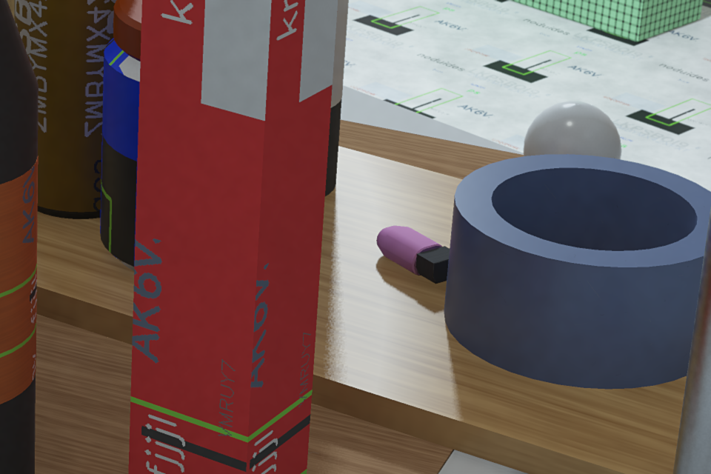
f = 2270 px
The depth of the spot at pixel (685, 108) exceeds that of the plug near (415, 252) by 235.3 cm.
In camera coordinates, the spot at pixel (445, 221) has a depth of 93.8 cm.
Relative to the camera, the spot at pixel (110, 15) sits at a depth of 87.9 cm.
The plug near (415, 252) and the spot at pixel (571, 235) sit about 6.1 cm from each other.
